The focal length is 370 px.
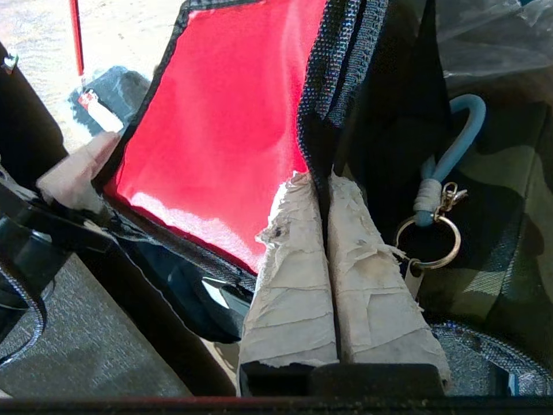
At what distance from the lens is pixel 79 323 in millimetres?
712

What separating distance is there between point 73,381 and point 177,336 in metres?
0.254

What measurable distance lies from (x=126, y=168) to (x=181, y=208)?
7.8 centimetres

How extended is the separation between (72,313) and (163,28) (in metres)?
0.570

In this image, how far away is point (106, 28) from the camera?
0.409 meters

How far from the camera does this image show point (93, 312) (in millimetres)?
733

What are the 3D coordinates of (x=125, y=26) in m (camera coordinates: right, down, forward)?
(-0.158, -0.191, 0.392)

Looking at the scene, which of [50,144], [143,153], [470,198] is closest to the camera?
[470,198]

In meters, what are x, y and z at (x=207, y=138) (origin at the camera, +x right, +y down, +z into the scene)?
(-0.047, -0.047, 0.253)

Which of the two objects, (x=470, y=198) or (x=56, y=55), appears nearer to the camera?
(x=470, y=198)

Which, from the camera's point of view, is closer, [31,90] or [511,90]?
[511,90]

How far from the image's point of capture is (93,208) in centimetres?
31.3

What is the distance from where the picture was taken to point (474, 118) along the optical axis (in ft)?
0.730

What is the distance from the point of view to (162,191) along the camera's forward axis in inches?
10.45

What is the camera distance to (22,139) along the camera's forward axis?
65.1cm

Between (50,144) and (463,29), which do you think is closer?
(463,29)

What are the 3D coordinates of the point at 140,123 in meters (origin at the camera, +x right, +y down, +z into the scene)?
(-0.110, -0.068, 0.305)

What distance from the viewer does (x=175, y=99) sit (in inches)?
11.24

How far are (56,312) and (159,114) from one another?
0.556 m

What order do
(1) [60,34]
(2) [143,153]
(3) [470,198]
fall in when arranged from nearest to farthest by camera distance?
(3) [470,198] → (2) [143,153] → (1) [60,34]

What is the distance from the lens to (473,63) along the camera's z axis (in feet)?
0.833

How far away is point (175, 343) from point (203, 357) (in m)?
0.108

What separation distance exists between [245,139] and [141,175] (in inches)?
3.99
